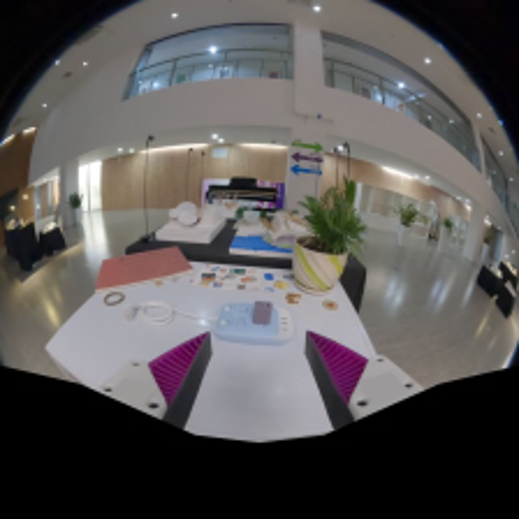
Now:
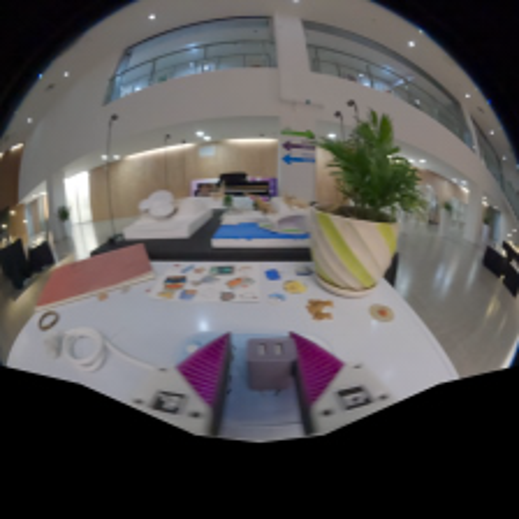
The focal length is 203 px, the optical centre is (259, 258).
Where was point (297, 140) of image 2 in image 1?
[306, 152]
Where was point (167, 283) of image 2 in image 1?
[203, 277]
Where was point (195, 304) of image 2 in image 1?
[223, 290]
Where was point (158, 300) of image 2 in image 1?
[200, 287]
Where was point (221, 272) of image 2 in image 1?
[237, 272]
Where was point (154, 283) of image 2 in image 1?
[194, 277]
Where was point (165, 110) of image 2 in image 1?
[183, 111]
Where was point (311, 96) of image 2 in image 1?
[323, 110]
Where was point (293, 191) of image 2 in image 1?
[298, 199]
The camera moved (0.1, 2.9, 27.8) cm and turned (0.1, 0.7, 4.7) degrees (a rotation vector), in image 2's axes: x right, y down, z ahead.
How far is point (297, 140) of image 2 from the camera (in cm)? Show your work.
Same point in image 1: (306, 152)
Lens distortion: too large to triangulate
Estimated depth ≈ 299.8 cm
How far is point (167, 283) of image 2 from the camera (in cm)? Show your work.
Same point in image 1: (203, 277)
Lens distortion: too large to triangulate
Estimated depth ≈ 39.9 cm
